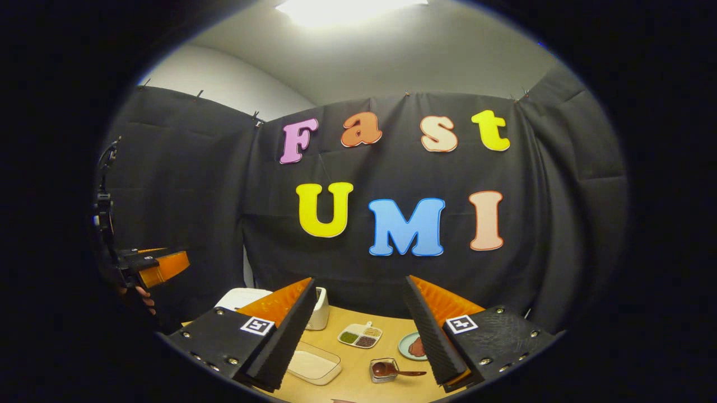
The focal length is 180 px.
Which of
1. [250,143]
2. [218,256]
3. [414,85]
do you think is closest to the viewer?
[218,256]

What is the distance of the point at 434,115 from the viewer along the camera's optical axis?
2.617ft

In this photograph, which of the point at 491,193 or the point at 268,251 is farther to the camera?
the point at 268,251

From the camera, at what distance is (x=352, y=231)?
2.916 ft

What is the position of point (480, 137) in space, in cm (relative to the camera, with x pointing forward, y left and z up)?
(71.7, -61.4, 39.5)

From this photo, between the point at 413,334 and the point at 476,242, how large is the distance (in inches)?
21.27

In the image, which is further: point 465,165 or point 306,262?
point 306,262

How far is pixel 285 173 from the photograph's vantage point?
1006 mm

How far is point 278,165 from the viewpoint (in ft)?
3.37

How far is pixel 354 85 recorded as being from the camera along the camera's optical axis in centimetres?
218.1

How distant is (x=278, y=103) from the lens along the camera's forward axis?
6.394 feet

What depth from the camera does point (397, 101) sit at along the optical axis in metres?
0.84

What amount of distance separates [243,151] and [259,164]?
0.22 meters

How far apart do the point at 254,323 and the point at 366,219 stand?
2.667 feet

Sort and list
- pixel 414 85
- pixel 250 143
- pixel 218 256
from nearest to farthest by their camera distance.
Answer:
pixel 218 256, pixel 250 143, pixel 414 85

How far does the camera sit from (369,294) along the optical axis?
0.85 meters

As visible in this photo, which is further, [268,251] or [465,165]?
[268,251]

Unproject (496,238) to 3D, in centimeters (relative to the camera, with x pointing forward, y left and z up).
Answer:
(65.8, -63.6, -17.5)

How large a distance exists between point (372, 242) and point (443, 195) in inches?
16.60

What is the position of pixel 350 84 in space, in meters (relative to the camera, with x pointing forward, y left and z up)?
(2.146, 0.156, 2.056)

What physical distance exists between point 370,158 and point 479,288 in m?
0.93

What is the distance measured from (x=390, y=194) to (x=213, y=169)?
1142 millimetres

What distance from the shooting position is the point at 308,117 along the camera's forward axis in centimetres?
97.6
